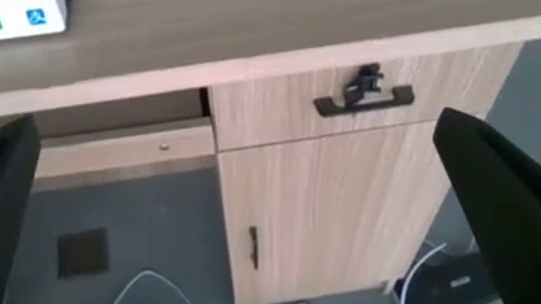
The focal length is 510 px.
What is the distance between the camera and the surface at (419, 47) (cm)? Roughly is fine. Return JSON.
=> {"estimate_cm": 52}
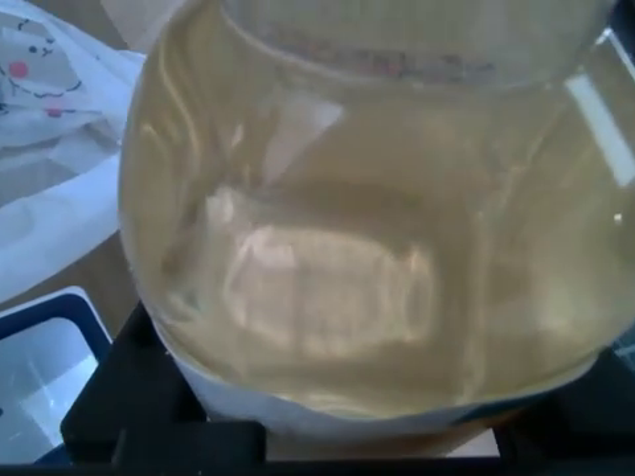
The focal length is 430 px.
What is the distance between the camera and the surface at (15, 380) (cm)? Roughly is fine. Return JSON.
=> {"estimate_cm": 22}
